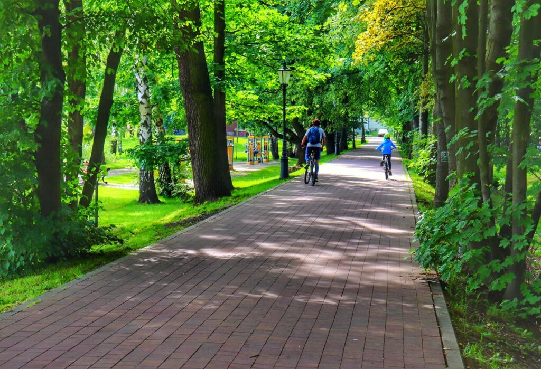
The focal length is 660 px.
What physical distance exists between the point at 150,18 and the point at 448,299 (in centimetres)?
615

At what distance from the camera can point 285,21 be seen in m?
22.6

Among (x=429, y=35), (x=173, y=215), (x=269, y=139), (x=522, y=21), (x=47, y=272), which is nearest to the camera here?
(x=522, y=21)

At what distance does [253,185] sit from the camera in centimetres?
2383

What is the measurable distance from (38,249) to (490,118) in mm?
5830

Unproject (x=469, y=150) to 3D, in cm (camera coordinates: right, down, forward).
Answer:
(237, -41, 783)

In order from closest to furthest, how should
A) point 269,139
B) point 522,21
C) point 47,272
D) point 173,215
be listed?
1. point 522,21
2. point 47,272
3. point 173,215
4. point 269,139

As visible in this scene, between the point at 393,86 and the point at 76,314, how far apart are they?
1203 inches

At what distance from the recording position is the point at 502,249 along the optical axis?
23.3 feet

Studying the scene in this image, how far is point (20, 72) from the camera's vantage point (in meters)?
8.41

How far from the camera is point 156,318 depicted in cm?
607

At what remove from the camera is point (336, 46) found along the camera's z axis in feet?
84.8

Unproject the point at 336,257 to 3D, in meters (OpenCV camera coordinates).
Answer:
(0.90, 1.01, 9.03)

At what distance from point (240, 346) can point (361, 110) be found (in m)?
34.0

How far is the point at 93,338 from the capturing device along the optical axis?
548 centimetres

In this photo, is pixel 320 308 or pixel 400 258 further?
pixel 400 258

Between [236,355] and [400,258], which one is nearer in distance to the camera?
[236,355]

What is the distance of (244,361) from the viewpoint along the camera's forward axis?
194 inches

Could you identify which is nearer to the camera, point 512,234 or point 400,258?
point 512,234

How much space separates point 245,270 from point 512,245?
3153 mm

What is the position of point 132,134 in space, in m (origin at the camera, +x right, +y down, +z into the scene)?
(-6.64, -2.42, 31.75)

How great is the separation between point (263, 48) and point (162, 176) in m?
6.82

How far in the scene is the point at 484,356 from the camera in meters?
5.43
